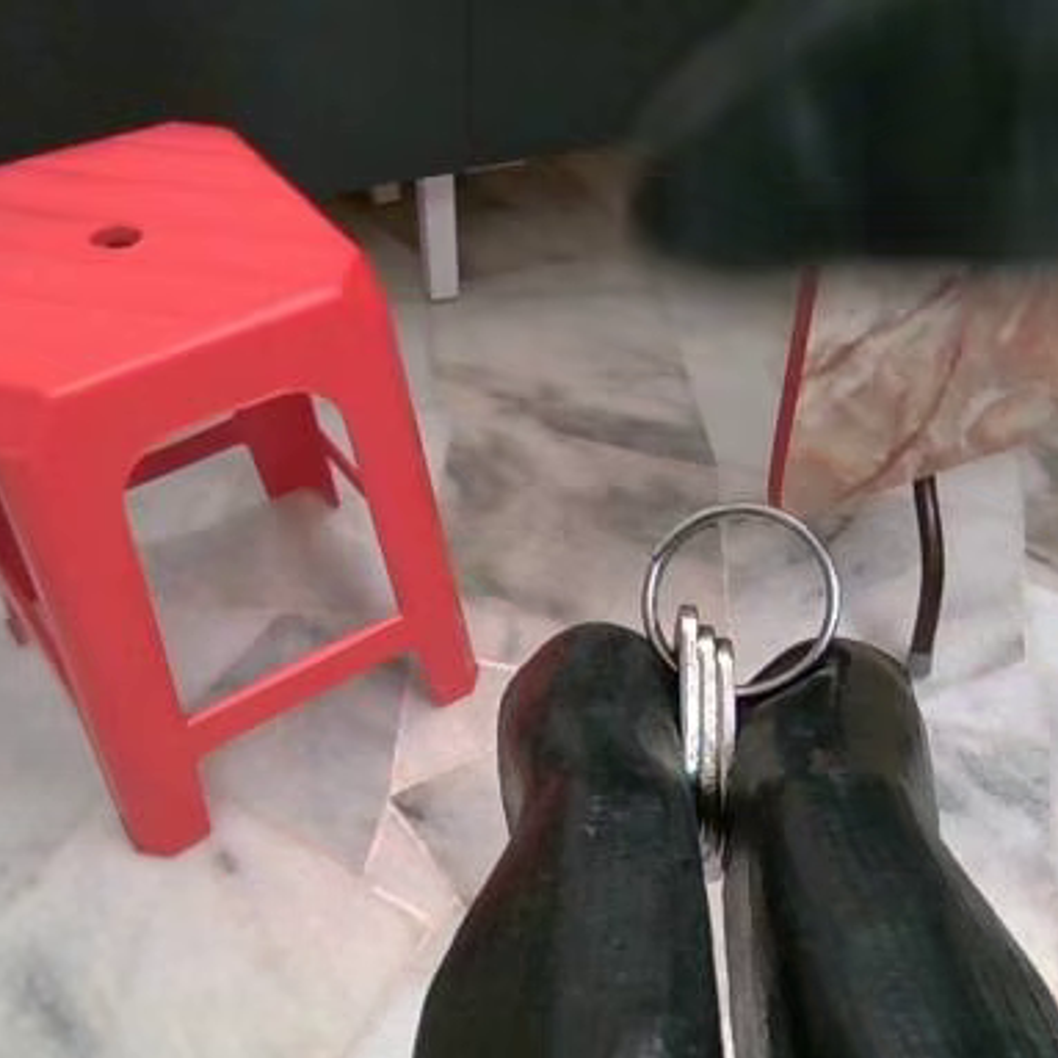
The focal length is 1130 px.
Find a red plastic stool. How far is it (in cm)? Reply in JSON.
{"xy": [84, 343], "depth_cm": 69.6}
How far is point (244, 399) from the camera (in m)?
0.74
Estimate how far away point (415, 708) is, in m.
1.09
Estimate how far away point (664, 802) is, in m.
0.08
